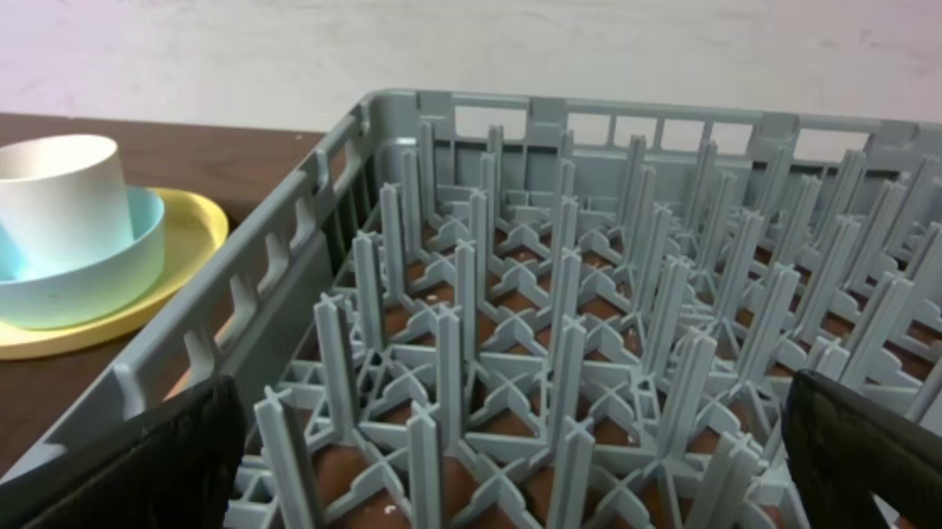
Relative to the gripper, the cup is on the left.
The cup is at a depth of 30.6 centimeters.
